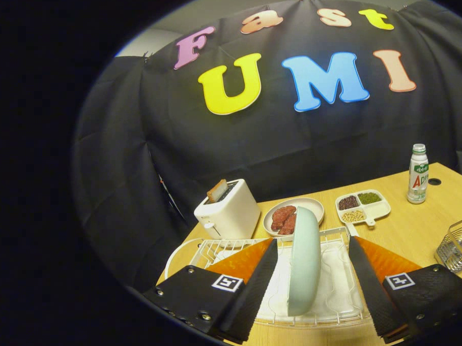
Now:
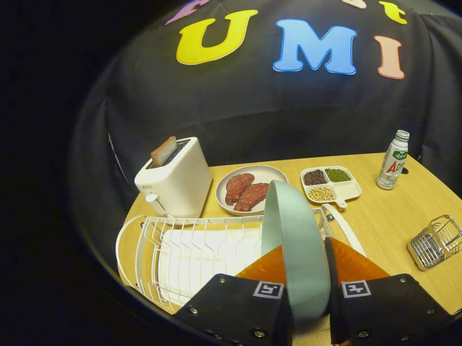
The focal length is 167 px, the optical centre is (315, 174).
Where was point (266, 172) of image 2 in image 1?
[306, 203]
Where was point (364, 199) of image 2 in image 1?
[393, 215]
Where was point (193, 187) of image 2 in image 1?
[244, 217]
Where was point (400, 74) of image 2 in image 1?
[411, 85]
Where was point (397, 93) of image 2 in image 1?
[414, 105]
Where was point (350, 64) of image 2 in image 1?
[362, 89]
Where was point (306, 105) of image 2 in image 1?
[334, 137]
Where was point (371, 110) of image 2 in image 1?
[396, 129]
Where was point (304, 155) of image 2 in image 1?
[340, 184]
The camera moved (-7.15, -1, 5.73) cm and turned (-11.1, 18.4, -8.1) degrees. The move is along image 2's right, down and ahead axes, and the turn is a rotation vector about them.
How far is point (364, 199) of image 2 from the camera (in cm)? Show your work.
In image 1: (393, 215)
Lens distortion: too large to triangulate
Depth ≈ 45.5 cm
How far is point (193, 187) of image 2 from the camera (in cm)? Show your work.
In image 1: (244, 217)
Lens distortion: too large to triangulate
Depth ≈ 32.4 cm
